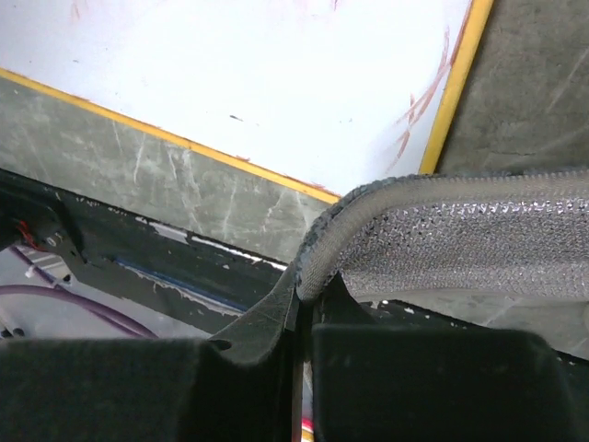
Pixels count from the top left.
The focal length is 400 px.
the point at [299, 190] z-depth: 20 centimeters
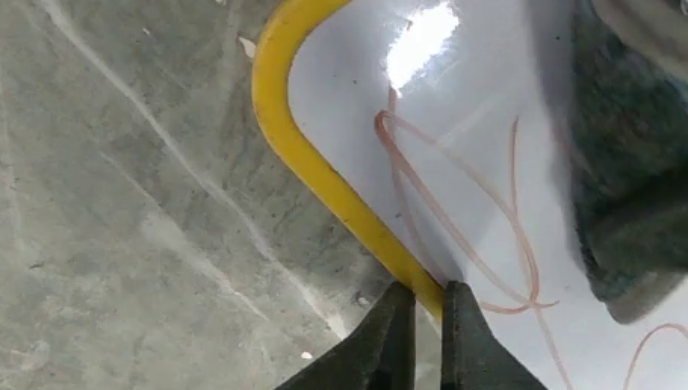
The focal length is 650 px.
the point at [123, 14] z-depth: 11 centimeters
